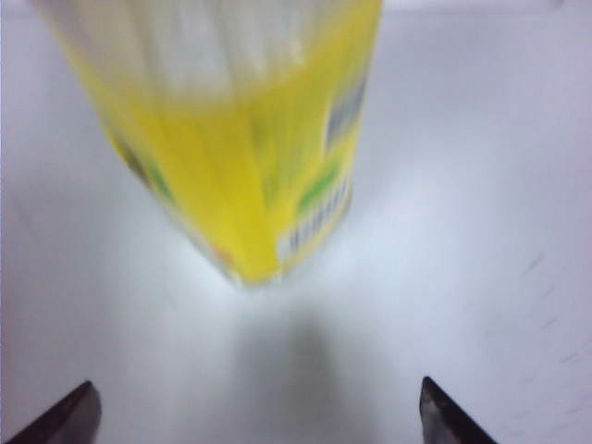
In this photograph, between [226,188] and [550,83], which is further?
[550,83]

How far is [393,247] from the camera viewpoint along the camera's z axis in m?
0.17

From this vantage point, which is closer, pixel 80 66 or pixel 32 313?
pixel 32 313

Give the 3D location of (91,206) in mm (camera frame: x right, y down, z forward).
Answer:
(-84, -6, 170)

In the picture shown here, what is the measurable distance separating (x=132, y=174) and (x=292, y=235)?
0.312ft

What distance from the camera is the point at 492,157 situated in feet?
0.60

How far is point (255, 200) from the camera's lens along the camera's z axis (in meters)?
0.09

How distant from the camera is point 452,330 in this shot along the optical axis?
0.503ft

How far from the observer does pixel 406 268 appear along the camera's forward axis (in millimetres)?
162

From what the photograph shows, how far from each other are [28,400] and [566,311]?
0.19 metres

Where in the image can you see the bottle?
[250, 139]

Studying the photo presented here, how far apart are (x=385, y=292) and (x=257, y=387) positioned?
0.06m

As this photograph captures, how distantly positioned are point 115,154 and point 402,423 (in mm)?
153

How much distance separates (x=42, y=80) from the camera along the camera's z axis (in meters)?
0.19

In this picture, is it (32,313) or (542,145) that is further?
(542,145)

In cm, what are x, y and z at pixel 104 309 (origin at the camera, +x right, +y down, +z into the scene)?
(-7.2, 3.2, 15.4)

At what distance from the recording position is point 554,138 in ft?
0.61

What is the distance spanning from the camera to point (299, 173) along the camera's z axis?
92 mm
